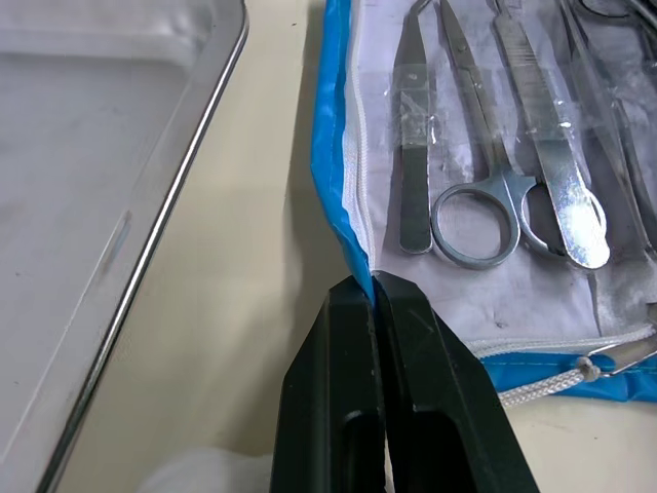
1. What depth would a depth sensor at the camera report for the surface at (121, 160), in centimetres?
14.8 cm
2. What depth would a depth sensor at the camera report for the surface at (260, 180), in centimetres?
13.6 cm
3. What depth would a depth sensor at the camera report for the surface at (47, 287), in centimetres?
12.5 cm
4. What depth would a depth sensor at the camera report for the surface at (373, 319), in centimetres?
7.6 cm
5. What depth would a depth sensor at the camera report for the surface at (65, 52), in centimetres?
19.0 cm
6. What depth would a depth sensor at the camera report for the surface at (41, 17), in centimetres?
18.9 cm
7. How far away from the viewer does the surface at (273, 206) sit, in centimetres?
13.0 cm
